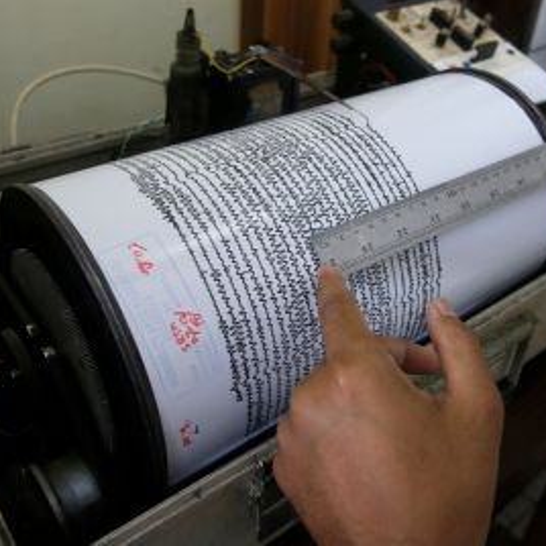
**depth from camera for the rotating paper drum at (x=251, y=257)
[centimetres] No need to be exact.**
50 centimetres, roughly.

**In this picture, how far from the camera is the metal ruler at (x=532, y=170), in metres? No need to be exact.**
Depth: 0.57 metres.

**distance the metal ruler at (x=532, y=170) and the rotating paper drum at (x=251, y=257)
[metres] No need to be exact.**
Just about 0.17 metres.

